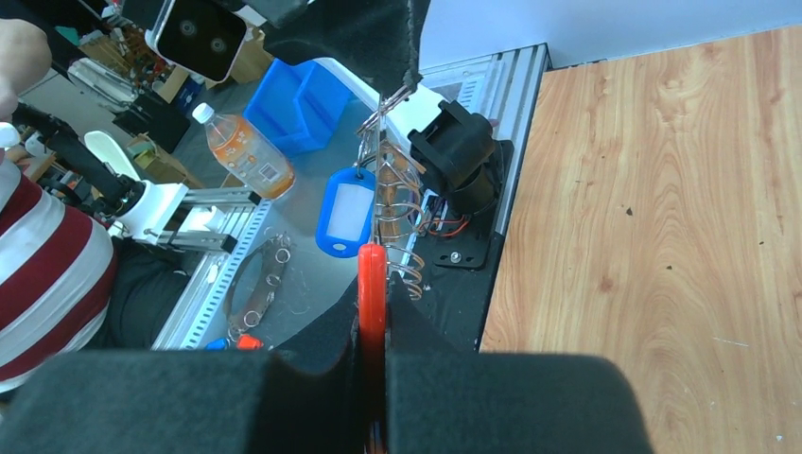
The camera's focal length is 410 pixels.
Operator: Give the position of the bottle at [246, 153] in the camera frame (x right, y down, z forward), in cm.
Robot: (-25.7, -12.1, 69.2)
